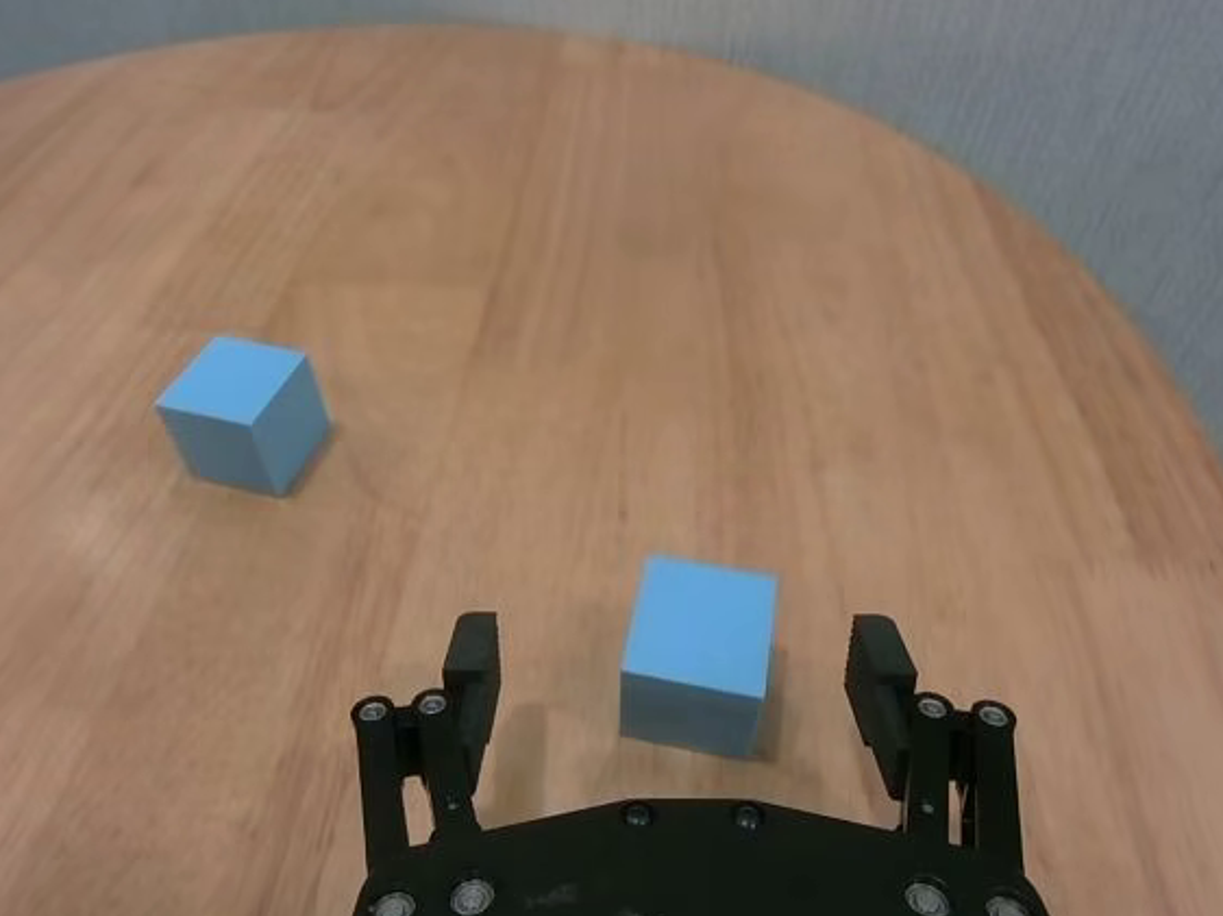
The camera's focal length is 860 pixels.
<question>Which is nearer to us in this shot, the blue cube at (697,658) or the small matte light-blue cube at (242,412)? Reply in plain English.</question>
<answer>The blue cube is in front.</answer>
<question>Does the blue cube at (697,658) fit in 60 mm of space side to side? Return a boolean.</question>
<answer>True</answer>
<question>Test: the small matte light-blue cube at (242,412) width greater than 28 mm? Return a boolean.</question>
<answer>True</answer>
